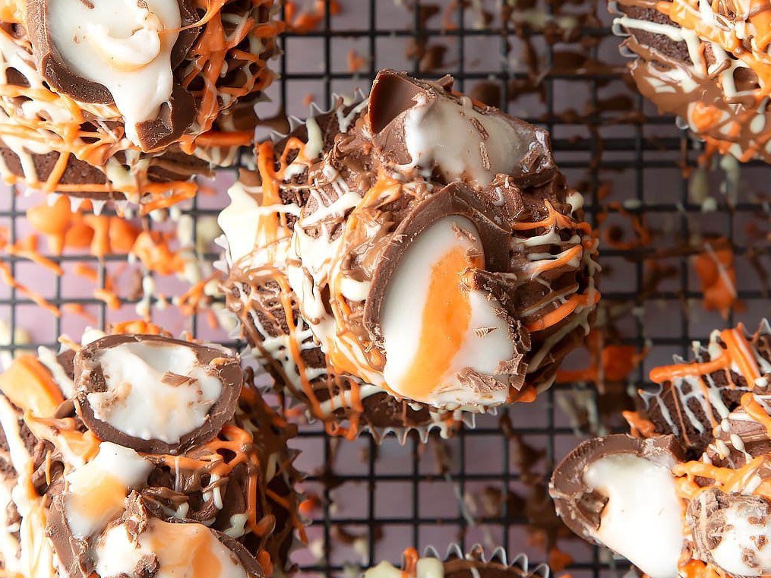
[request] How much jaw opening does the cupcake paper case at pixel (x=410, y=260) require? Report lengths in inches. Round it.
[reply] 3 inches
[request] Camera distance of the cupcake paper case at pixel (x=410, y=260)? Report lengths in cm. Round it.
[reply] 27 centimetres
